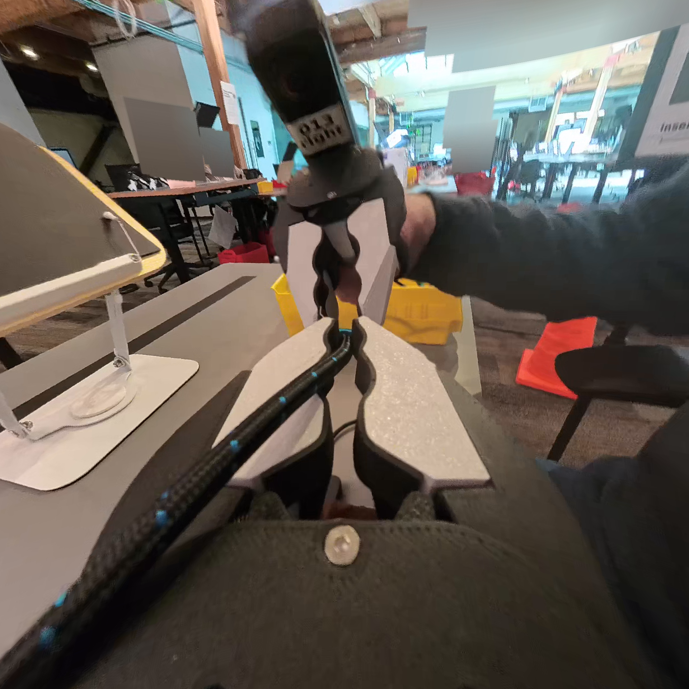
**Tell me the distance from the viewpoint to the spot at pixel (181,280). Use a full sentence.**
From where the picture was taken, the spot at pixel (181,280) is about 101.3 in away.

**Tell me the distance from the viewpoint to the spot at pixel (183,647). Use a full sentence.**
From where the picture was taken, the spot at pixel (183,647) is about 1.5 in away.

**Tell me the distance from the viewpoint to the spot at pixel (286,477). Use a full sentence.**
From where the picture was taken, the spot at pixel (286,477) is about 2.6 in away.

**Tell me the distance from the viewpoint to the spot at pixel (650,421). Use a full sentence.**
From where the picture was taken, the spot at pixel (650,421) is about 45.9 in away.

**Tell me the distance from the viewpoint to the spot at pixel (596,299). Use a full sentence.**
From where the picture was taken, the spot at pixel (596,299) is about 11.2 in away.

**Tell me the distance from the viewpoint to the spot at pixel (601,453). Use a full sentence.**
From where the picture was taken, the spot at pixel (601,453) is about 41.7 in away.

**How far into the scene is the spot at pixel (225,580), counting from the camera? Use a full sentence.**
From the viewpoint of this photo, the spot at pixel (225,580) is 1.8 in away.

**distance the spot at pixel (596,299) and the spot at pixel (286,477)
Use a full sentence.**
Taking depth into account, the spot at pixel (596,299) and the spot at pixel (286,477) are 13.8 in apart.

